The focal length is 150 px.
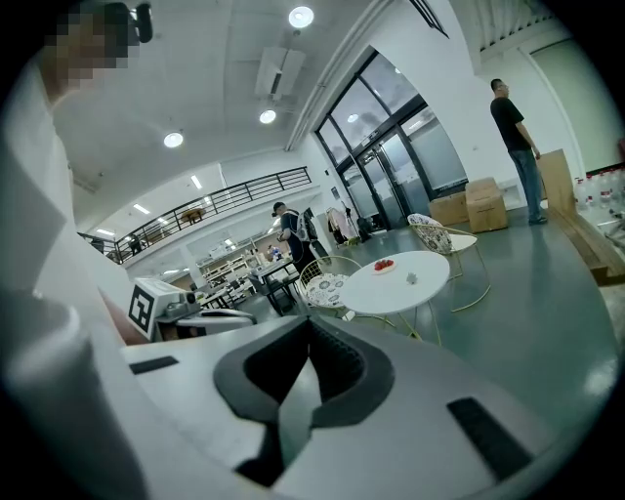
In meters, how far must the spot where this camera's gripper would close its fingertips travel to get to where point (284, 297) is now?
2.682

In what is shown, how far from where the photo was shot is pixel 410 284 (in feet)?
1.575

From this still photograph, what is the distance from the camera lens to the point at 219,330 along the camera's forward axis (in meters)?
0.160

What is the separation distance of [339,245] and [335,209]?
4.373 ft

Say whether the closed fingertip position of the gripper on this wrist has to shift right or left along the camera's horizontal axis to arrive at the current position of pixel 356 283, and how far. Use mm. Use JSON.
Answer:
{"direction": "right", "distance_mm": 230}

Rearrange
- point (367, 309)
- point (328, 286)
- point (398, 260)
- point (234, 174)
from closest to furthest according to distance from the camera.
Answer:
point (367, 309) → point (398, 260) → point (328, 286) → point (234, 174)

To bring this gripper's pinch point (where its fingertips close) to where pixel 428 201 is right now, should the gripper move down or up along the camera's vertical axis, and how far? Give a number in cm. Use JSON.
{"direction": "up", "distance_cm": 115.7}

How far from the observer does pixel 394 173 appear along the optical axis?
11.235ft

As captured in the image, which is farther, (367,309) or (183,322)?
(367,309)

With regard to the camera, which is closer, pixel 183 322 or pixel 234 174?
pixel 183 322

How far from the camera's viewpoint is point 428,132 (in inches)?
88.18

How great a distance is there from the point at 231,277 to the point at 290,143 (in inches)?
206.51

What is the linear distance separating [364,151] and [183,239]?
599.5cm

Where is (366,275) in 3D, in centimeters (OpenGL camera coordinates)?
(28.4, -15.3, -73.0)

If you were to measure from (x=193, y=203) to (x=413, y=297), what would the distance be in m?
5.590

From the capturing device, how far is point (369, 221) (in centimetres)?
473.4

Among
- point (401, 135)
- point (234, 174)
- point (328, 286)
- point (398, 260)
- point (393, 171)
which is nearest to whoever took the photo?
point (398, 260)

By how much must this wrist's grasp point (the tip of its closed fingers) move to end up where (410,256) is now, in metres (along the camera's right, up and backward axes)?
(0.524, 0.000, -0.581)

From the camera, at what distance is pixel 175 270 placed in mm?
3411

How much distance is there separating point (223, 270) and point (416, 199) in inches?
226.22

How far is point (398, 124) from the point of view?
263.7cm

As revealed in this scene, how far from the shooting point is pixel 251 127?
3.970 meters

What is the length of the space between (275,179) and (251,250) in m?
2.686

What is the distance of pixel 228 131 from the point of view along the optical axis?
142.74 inches

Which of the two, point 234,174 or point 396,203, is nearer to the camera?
point 396,203

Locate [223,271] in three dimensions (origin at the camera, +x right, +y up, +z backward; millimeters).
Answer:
(-2639, -765, -3984)

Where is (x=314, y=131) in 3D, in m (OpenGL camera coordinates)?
(0.119, 4.284, -4.682)
